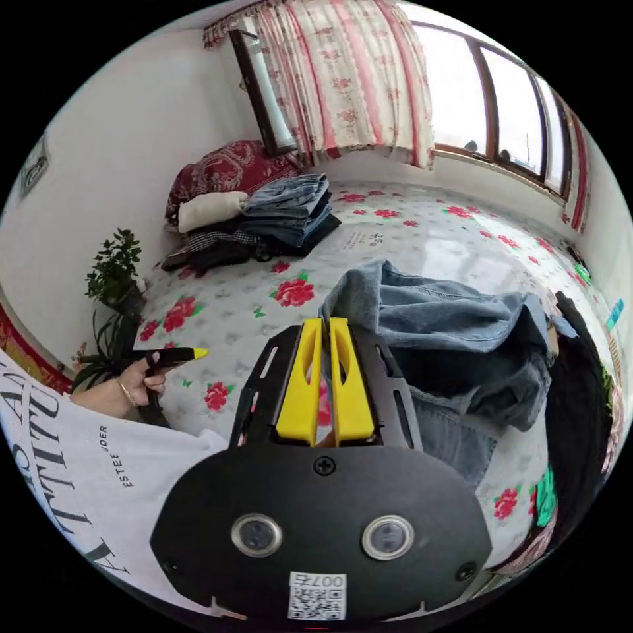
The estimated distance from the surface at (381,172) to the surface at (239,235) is 159 centimetres.
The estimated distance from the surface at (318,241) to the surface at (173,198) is 150 centimetres.
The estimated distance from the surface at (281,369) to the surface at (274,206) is 85 centimetres.
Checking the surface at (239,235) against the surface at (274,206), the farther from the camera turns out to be the surface at (239,235).
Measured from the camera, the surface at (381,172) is 143 centimetres away.
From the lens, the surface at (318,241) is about 90 centimetres away.
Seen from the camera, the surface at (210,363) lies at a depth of 55 centimetres.
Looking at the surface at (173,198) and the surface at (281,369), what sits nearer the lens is the surface at (281,369).
